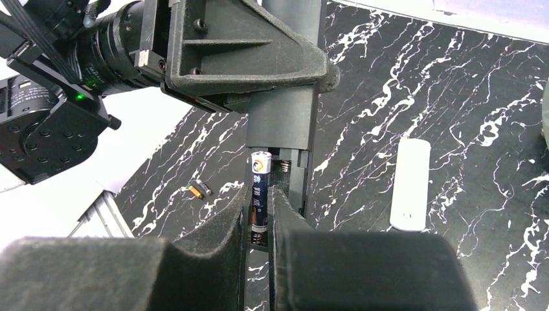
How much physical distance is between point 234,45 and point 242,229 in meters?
0.099

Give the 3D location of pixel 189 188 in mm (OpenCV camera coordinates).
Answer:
(-179, 64, 587)

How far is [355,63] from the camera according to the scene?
56.4 cm

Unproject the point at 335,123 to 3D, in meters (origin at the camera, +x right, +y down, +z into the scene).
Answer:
(0.111, -0.065, 0.522)

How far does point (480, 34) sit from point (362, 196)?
35.9 cm

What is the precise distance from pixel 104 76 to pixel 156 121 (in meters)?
0.503

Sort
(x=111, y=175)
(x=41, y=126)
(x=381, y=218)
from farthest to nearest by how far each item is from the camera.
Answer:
(x=111, y=175), (x=381, y=218), (x=41, y=126)

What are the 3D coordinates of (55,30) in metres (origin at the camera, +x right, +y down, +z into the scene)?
(-0.140, -0.081, 0.177)

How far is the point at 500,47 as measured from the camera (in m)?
0.462

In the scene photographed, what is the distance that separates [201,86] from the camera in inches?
5.97

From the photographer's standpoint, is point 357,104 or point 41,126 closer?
point 41,126

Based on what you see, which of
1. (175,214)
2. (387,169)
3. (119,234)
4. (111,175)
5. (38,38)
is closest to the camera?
(38,38)

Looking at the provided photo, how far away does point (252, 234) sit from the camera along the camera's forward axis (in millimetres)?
146

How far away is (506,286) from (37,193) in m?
0.814

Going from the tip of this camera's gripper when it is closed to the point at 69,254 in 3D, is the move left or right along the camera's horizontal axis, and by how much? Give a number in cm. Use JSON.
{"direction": "left", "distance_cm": 1.6}

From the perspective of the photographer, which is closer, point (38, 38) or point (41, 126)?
point (38, 38)

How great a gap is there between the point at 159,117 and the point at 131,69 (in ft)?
1.713

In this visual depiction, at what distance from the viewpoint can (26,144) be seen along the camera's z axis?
0.648 ft

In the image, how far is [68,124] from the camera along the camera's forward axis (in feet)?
0.663

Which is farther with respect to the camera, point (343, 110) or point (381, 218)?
point (343, 110)

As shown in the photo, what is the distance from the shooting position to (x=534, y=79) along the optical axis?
420 millimetres

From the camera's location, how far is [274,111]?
150 millimetres

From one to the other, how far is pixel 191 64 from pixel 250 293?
1.287 ft

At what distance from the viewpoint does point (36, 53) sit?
0.183 meters

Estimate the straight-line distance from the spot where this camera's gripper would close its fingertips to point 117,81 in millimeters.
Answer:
146

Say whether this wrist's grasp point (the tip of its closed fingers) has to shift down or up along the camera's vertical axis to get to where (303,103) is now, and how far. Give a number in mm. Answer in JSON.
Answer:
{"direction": "up", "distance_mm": 46}

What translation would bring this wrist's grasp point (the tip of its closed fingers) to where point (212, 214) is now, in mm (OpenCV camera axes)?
(-112, 89, 388)
